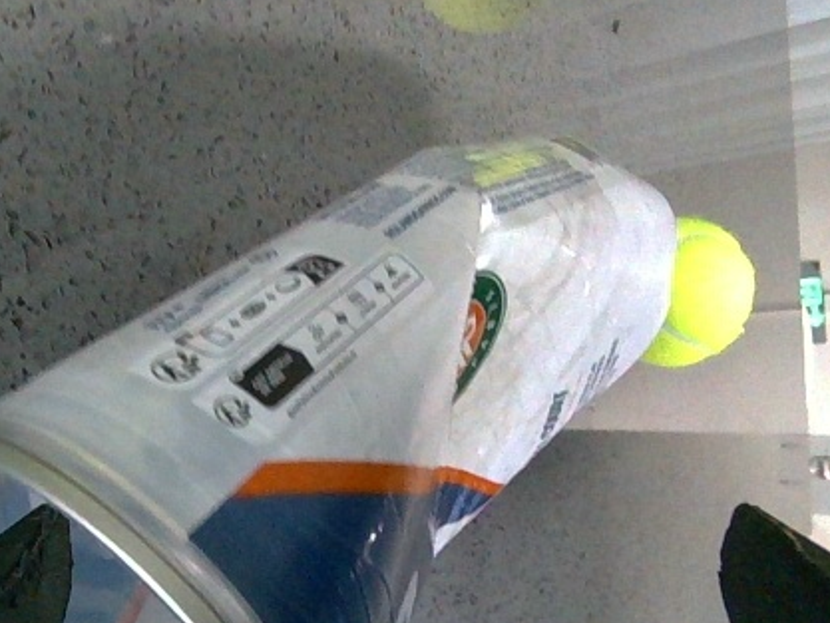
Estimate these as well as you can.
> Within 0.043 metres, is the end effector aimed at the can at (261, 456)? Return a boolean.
true
